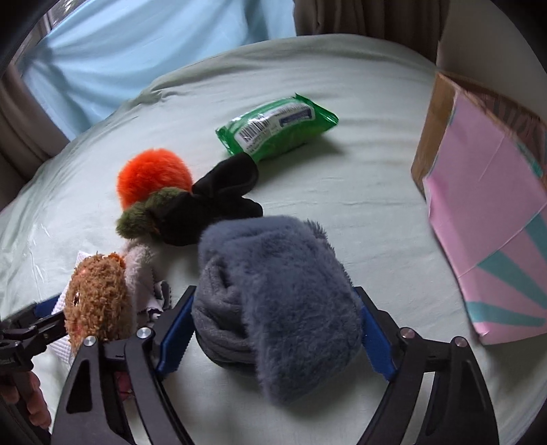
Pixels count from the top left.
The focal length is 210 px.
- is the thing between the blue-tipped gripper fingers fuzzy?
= Yes, it's fuzzy.
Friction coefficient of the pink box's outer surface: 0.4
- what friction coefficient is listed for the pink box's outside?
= 0.4
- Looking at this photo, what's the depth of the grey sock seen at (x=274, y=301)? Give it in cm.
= 6.7
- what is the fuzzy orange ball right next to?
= It's next to a dark green and black fabric bundle.
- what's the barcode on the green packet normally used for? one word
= Scanning
